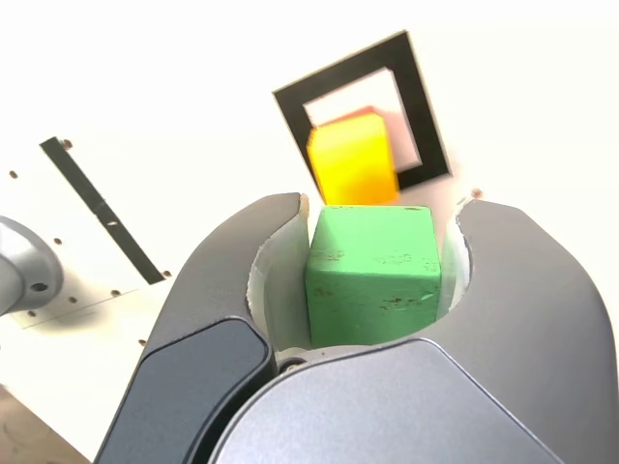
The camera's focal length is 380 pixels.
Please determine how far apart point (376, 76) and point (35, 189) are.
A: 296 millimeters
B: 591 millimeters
A: 296 millimeters
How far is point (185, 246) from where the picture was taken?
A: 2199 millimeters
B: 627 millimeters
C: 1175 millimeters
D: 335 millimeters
D: 335 millimeters
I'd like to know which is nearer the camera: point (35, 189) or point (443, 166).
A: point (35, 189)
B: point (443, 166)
B: point (443, 166)
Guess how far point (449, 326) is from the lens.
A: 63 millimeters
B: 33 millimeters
A: 63 millimeters
